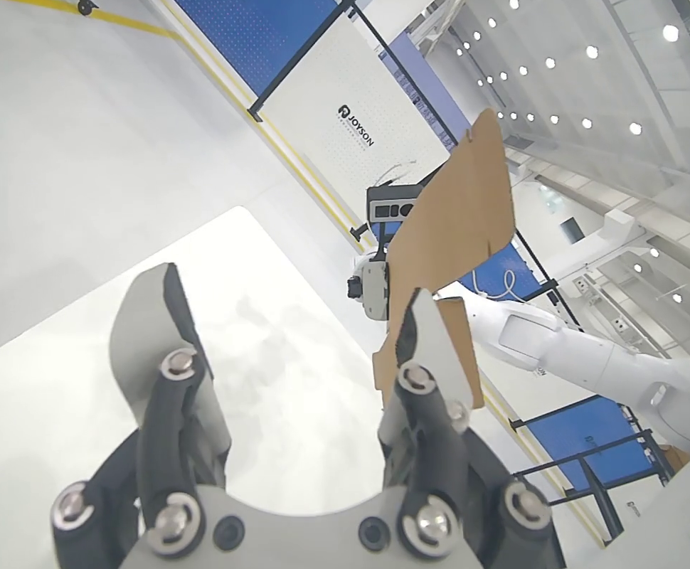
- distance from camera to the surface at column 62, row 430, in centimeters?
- 26.2cm
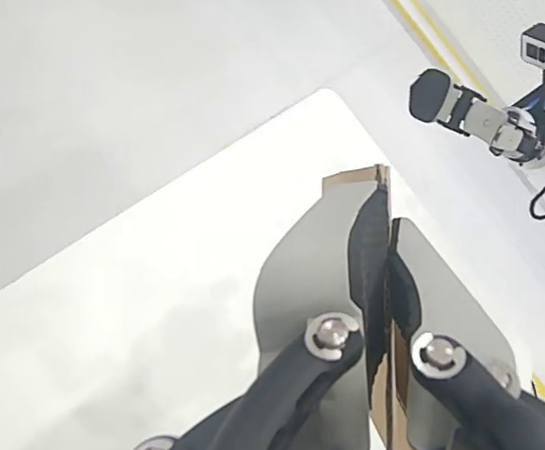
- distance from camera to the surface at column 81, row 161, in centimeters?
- 118.9cm
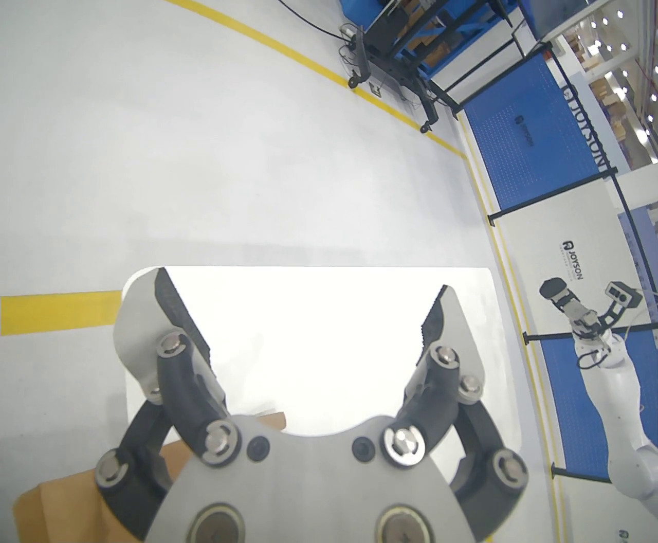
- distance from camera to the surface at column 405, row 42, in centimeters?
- 184.0cm
